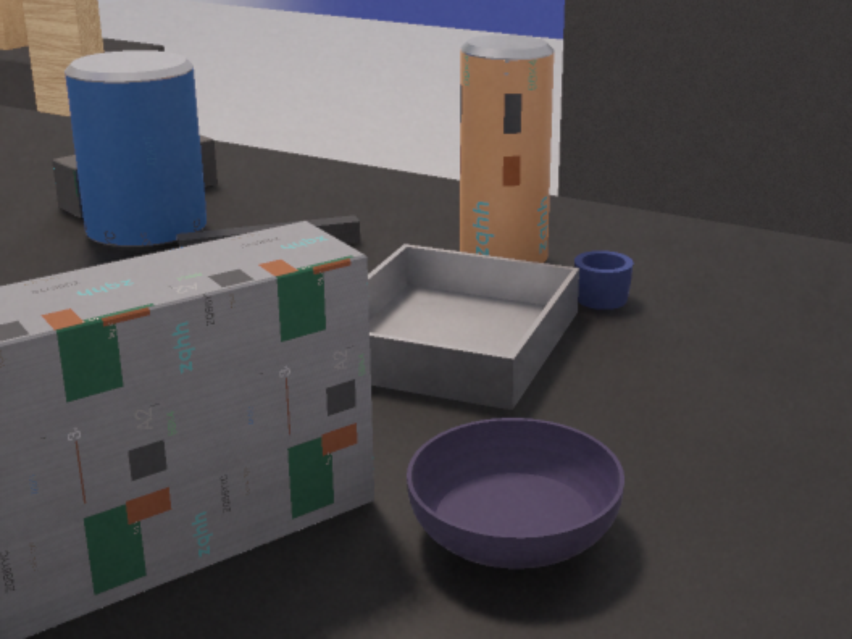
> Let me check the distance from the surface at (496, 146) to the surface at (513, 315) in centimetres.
9.7
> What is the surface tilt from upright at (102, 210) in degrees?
0
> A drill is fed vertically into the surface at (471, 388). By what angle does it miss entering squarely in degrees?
90
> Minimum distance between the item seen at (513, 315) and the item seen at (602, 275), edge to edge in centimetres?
0.8
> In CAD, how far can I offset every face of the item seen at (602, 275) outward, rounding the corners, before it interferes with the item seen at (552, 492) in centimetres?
16.8
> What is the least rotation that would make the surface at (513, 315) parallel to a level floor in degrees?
0
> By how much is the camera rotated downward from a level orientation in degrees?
25
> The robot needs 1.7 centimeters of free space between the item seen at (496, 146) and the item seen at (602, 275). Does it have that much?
Yes.
